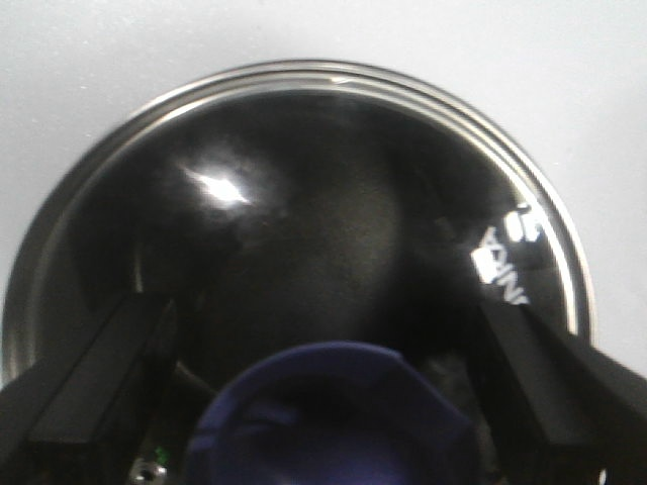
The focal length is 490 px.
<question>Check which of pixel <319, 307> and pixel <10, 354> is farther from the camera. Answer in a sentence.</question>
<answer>From the camera's viewpoint, the farther of pixel <319, 307> and pixel <10, 354> is pixel <319, 307>.</answer>
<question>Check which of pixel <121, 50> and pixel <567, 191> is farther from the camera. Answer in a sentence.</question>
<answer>From the camera's viewpoint, the farther of pixel <121, 50> and pixel <567, 191> is pixel <567, 191>.</answer>
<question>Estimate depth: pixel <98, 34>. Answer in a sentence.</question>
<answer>Relative to the camera, pixel <98, 34> sits at a depth of 8.2 in.</answer>
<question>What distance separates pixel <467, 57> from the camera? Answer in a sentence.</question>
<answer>In this image, the depth of pixel <467, 57> is roughly 8.8 in.</answer>
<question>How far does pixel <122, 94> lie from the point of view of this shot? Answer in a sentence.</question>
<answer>From the viewpoint of this photo, pixel <122, 94> is 8.4 in away.</answer>
